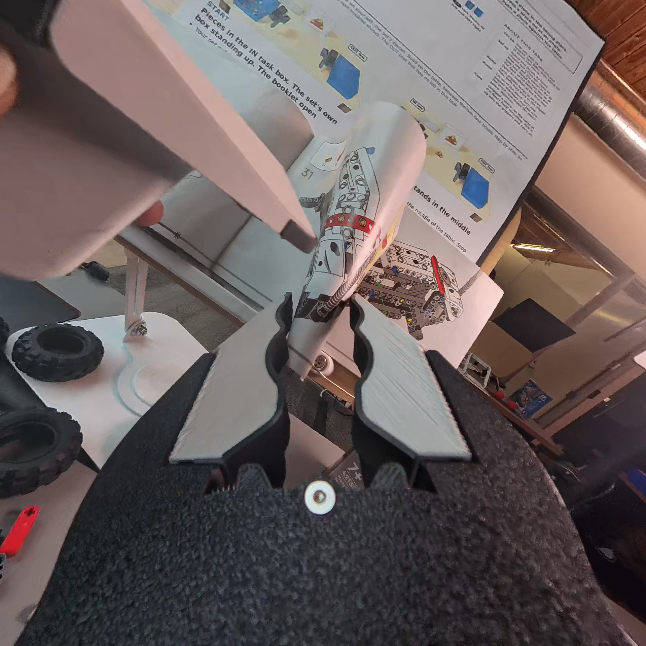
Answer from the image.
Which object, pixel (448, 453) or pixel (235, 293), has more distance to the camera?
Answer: pixel (235, 293)
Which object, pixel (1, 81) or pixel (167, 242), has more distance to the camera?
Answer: pixel (167, 242)
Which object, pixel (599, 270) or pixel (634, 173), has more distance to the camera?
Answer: pixel (599, 270)
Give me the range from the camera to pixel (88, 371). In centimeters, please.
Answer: 23.9
